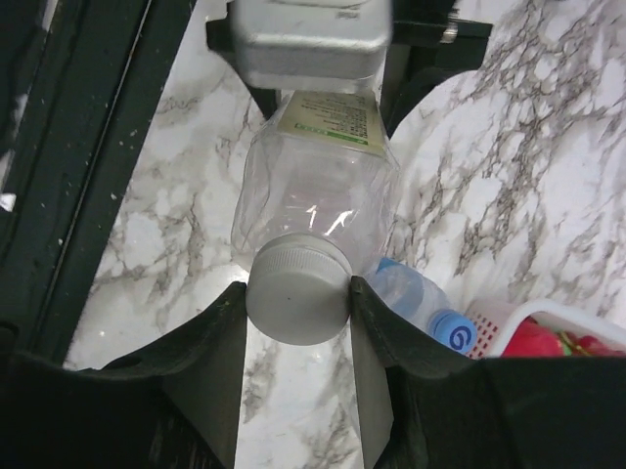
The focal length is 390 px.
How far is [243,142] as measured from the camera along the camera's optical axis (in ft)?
1.253

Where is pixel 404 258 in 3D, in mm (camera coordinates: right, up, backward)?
(104, -26, -450)

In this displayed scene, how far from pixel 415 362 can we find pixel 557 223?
0.506 m

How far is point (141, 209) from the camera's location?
37.6cm

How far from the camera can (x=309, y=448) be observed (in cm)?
48.4

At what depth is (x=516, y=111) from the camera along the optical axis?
437 millimetres

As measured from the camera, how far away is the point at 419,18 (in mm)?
97

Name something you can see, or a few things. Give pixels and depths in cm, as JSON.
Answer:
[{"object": "blue cap", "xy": [457, 333], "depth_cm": 28.8}, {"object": "blue-labelled bottle", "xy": [416, 293], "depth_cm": 33.1}, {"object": "white cap", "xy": [298, 290], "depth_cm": 13.7}]

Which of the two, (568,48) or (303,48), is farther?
(568,48)

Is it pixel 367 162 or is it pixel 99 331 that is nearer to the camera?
pixel 367 162

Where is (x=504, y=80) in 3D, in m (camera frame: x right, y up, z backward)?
(0.211, 0.174, -0.425)

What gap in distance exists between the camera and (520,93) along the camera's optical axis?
17.02 inches

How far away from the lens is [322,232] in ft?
0.542

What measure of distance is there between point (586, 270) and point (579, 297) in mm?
40

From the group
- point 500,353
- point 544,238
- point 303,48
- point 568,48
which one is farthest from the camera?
point 544,238

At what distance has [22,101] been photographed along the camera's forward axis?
1.088 feet

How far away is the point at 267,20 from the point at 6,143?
0.358m

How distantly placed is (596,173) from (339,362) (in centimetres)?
40.0
